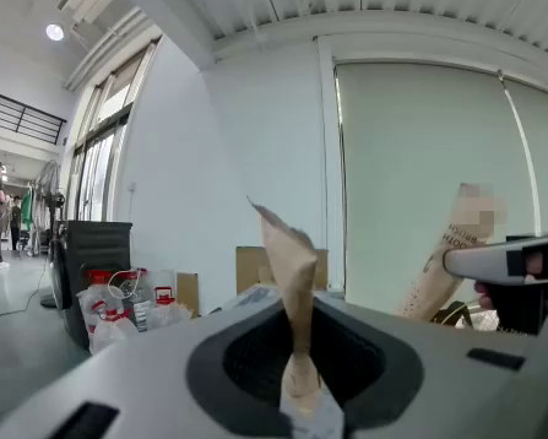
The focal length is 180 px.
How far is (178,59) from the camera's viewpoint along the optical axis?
1.662m

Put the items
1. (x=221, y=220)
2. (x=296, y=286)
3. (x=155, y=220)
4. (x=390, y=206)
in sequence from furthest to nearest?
(x=155, y=220), (x=221, y=220), (x=390, y=206), (x=296, y=286)

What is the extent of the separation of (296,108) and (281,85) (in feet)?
0.874

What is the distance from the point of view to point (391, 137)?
1.064 meters

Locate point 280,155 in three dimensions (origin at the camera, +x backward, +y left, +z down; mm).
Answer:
(-1191, -36, -431)

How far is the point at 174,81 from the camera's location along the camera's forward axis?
1.623m

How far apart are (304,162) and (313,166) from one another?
0.204 feet

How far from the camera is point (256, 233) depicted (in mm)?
1218

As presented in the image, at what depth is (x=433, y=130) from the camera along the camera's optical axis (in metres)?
0.962

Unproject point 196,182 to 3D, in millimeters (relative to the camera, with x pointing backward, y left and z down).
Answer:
(-1406, 613, -289)

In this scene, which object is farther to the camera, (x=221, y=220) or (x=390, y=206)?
(x=221, y=220)

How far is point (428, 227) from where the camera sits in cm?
96.8

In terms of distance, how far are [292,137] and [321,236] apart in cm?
68.0

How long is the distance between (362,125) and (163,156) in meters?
1.717

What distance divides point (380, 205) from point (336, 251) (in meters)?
0.439

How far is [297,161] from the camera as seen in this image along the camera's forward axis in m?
1.151

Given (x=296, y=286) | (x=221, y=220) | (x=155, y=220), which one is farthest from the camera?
(x=155, y=220)

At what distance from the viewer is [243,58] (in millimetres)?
1344

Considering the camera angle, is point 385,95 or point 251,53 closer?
point 385,95

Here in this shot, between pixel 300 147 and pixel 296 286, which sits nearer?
pixel 296 286

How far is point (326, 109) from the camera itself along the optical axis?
107.7 centimetres

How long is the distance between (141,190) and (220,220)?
40.50 inches

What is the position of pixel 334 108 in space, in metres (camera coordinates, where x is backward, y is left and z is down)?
(-1.059, -0.385, -0.739)
